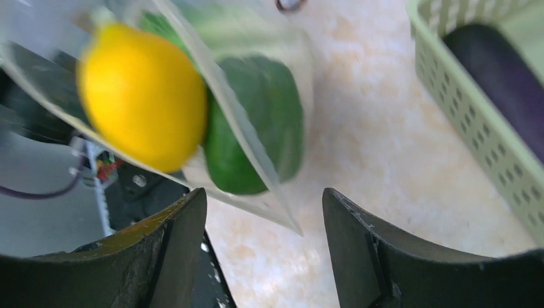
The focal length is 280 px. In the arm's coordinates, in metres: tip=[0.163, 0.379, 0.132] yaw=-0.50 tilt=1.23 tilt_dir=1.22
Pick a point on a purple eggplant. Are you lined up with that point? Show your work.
Purple eggplant: pixel (492, 61)
Spot straight below the gripper: (316, 218)
Error right in the image ≈ 0.142 m
Error up in the image ≈ 0.096 m
Image right, in the arm's axes = (cos(yaw), sin(yaw)) = (cos(-0.50), sin(-0.50)) = (0.878, -0.479)
Image up, in the arm's axes = (-sin(yaw), cos(yaw)) = (0.479, 0.878)
Move = error right × image right + error up × image up = 0.142 × (0.878, -0.479) + 0.096 × (0.479, 0.878) = (0.171, 0.016) m
Target = tip + move = (0.163, 0.379) + (0.171, 0.016) = (0.334, 0.395) m
Distance to move = √(0.171² + 0.016²) = 0.172 m
Lined up (within 0.02 m)? 0.172 ≥ 0.02, so no
